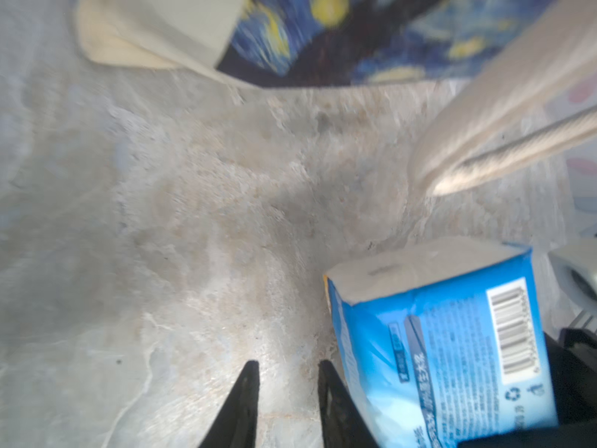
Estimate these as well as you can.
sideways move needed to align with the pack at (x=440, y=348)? Around 6.7 centimetres right.
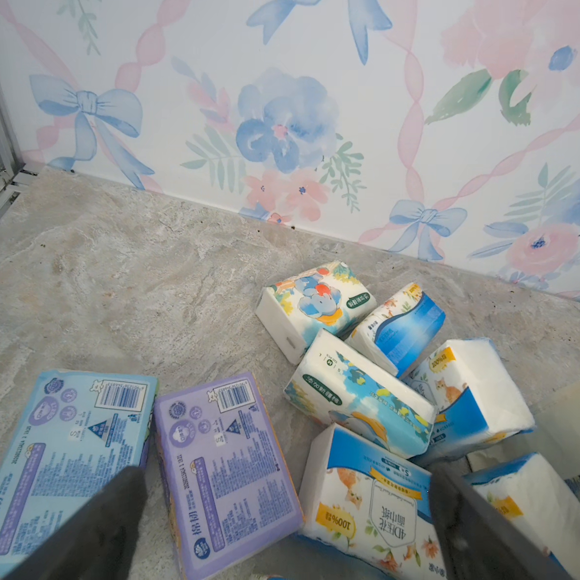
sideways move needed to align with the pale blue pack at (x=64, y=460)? Around 16.9 centimetres left.
